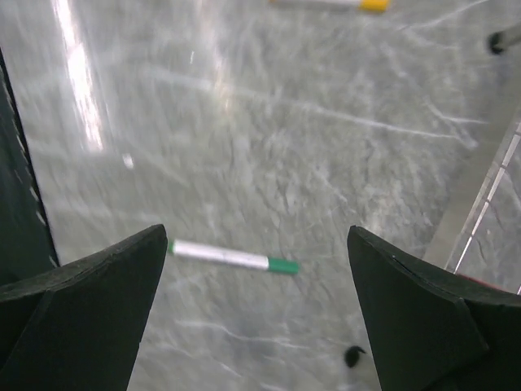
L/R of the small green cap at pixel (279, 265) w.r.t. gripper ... right
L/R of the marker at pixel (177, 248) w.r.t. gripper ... left
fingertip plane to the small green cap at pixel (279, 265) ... 6.2 centimeters
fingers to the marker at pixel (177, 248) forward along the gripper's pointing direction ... 6.4 centimeters
